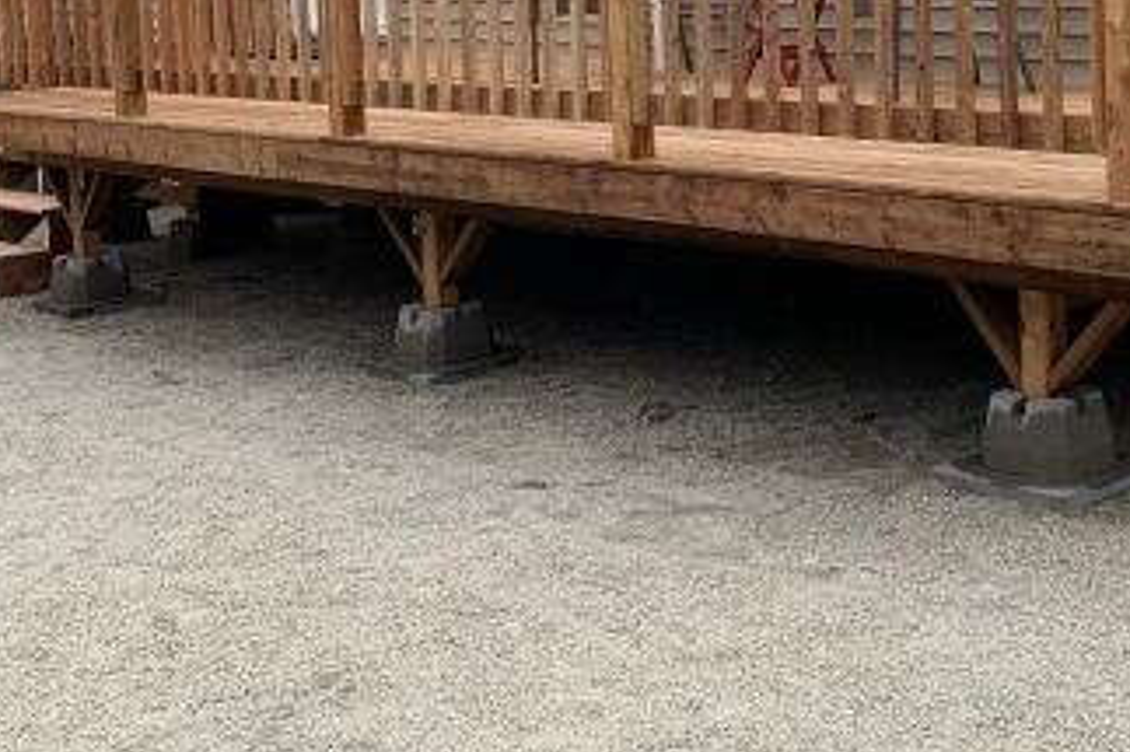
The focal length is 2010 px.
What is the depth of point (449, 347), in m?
6.086
